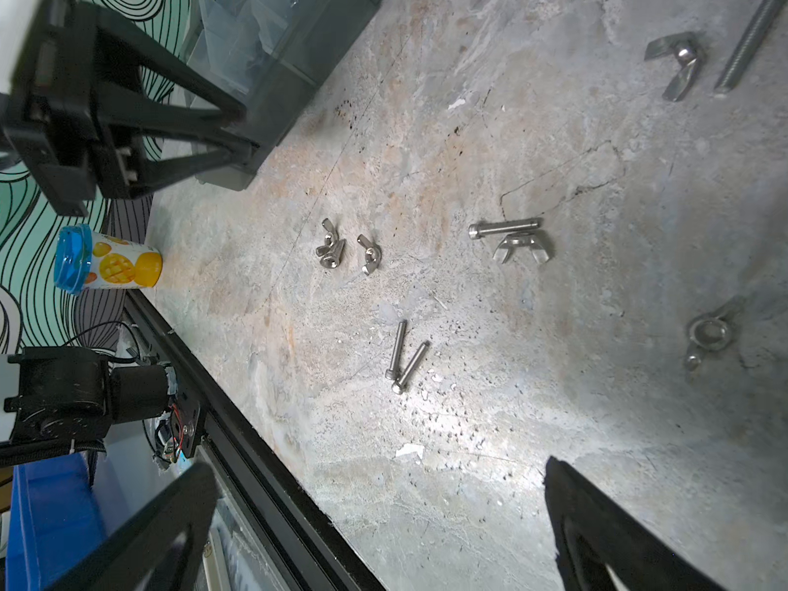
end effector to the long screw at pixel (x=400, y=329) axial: 12.2 cm
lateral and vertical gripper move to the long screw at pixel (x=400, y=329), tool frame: 1.8 cm right, 2.9 cm down
